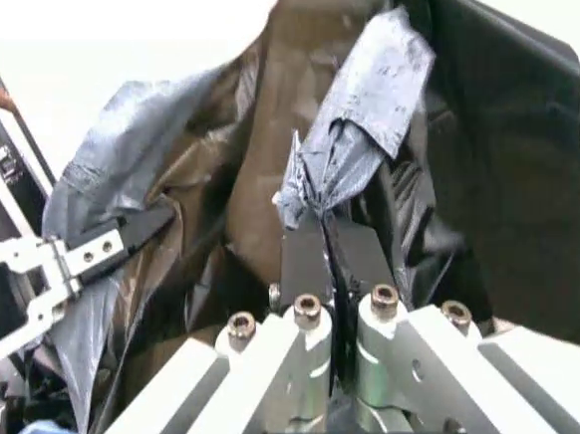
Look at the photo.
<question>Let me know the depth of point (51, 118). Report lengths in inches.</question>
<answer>Around 25.7 in.</answer>
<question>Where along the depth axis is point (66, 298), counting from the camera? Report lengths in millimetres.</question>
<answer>I'd estimate 177 mm.</answer>
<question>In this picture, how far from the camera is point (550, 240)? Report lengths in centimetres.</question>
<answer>I'd estimate 35.8 cm.</answer>
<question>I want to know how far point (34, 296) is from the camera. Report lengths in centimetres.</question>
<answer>It's roughly 15.9 cm from the lens.</answer>
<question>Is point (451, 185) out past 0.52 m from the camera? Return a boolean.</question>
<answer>false</answer>
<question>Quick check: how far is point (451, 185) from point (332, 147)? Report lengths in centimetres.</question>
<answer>Looks like 32.5 cm.</answer>
